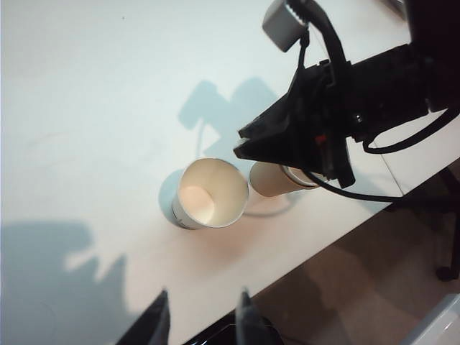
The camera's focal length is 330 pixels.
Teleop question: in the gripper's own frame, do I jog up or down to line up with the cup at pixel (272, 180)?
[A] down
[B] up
[A] down
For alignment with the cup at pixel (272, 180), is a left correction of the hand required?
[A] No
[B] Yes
[A] No
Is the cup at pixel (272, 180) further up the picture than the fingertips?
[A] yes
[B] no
[A] yes
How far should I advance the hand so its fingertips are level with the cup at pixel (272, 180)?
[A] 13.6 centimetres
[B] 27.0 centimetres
[B] 27.0 centimetres
